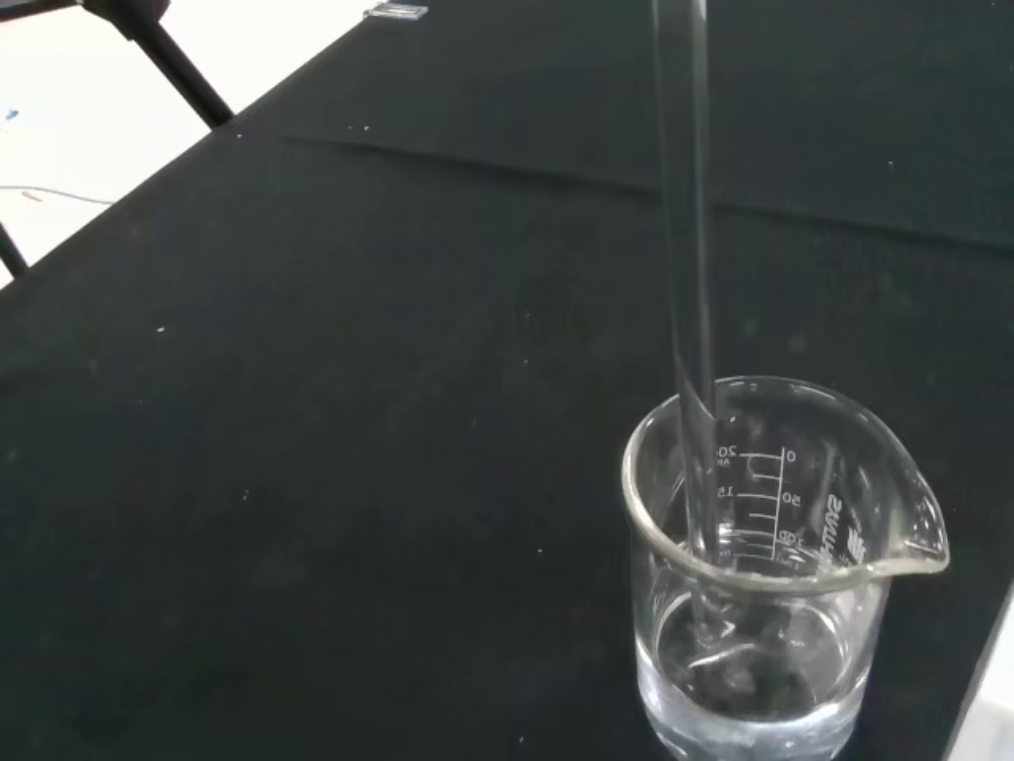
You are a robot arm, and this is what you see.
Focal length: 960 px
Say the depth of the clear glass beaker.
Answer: 25.3 cm or so.
